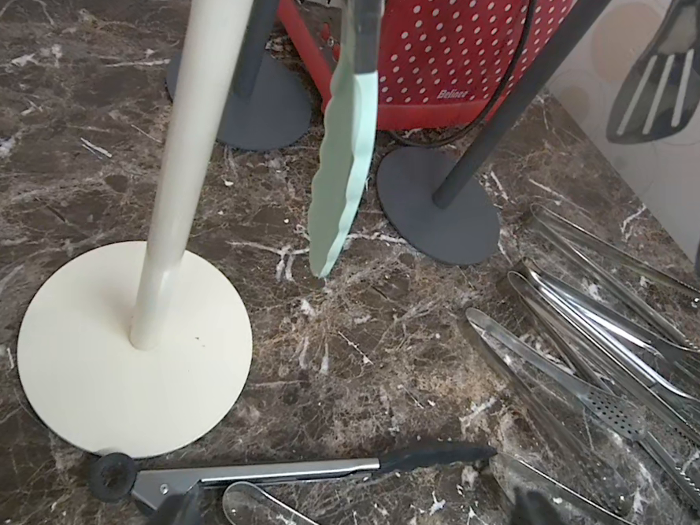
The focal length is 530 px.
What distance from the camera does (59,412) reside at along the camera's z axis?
305mm

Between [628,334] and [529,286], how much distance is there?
0.414 feet

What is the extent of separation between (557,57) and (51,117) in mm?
394

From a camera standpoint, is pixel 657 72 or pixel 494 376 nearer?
pixel 657 72

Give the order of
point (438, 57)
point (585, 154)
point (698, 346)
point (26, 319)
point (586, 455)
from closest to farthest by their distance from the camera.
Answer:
point (26, 319) < point (586, 455) < point (438, 57) < point (698, 346) < point (585, 154)

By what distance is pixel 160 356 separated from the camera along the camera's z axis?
34.3cm

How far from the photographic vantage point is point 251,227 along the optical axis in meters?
0.428

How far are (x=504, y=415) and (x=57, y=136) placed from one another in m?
0.404

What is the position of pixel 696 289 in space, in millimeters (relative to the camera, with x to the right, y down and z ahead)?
(414, 28, 634)

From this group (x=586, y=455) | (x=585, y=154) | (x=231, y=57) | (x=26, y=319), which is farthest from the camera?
(x=585, y=154)

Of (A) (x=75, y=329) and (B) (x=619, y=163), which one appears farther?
(B) (x=619, y=163)

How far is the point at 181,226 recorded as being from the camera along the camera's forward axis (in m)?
0.256

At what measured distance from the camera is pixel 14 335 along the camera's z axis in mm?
320

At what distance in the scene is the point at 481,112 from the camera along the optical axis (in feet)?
1.826

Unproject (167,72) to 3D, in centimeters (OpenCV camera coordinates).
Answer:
(-16.8, -16.5, 47.7)

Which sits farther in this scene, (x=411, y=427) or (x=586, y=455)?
(x=586, y=455)

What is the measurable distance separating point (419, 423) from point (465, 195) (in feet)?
0.799

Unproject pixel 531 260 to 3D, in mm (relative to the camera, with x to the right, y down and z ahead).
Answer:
(173, -3, 506)

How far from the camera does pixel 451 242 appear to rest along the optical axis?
0.502 meters

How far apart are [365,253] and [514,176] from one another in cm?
24.9

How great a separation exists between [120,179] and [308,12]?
0.259 metres

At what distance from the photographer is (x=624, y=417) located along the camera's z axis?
1.570 feet

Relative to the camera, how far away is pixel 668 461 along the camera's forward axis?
46.4 centimetres
